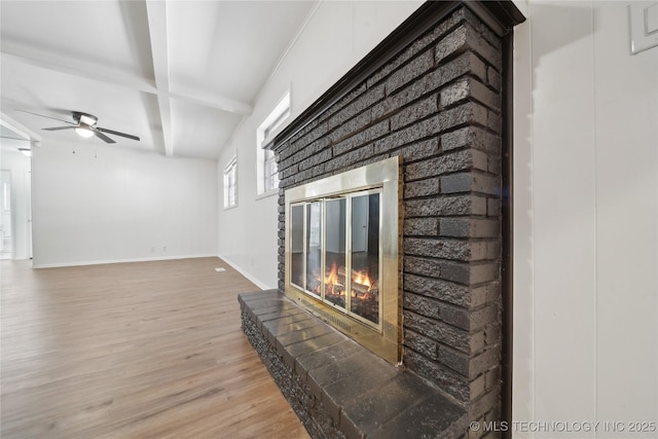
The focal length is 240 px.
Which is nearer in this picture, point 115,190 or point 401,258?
point 401,258

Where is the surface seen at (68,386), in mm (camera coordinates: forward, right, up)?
(1435, -1535, -981)

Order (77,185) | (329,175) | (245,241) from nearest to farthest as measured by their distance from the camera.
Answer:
(329,175)
(245,241)
(77,185)

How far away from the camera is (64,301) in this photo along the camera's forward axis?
288 centimetres

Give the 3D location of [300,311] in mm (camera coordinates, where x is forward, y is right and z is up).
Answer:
(1766, -205, -663)

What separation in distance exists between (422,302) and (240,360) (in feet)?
4.55

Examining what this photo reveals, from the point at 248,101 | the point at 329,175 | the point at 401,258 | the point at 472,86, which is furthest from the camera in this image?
the point at 248,101

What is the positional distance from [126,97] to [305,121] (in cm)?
314

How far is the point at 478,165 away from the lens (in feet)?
2.83

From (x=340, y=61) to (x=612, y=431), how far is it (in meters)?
2.11

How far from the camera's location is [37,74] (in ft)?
8.98

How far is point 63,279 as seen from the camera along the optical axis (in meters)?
3.99

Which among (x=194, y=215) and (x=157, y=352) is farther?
(x=194, y=215)

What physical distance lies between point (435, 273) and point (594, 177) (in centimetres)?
56

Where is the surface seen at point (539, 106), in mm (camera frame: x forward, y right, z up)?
(862, 744, 400)

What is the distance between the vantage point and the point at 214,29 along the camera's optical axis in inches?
82.9

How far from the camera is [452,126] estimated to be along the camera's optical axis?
886 mm

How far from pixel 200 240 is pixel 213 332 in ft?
16.4

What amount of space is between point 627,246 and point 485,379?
614mm

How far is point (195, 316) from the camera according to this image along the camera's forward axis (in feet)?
8.07

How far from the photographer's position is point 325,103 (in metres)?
1.52

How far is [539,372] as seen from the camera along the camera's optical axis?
85 centimetres
